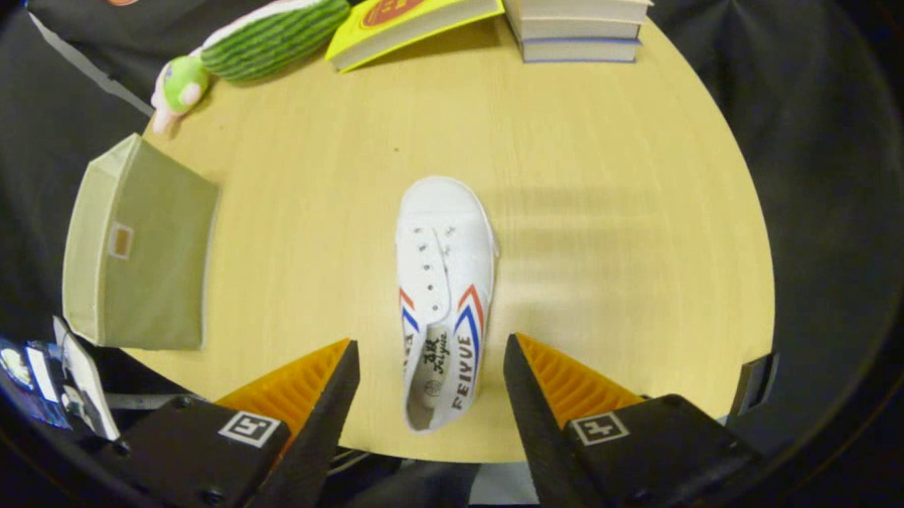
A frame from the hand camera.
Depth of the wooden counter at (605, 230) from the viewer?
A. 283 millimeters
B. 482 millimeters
A
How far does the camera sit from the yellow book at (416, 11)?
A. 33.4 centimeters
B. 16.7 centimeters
A
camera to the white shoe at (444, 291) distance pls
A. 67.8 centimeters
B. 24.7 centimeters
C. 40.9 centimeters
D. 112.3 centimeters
B
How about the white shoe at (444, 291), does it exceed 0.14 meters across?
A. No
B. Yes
A
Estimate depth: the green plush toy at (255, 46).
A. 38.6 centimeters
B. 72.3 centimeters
A
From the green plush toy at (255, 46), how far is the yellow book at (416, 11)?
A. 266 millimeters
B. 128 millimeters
A
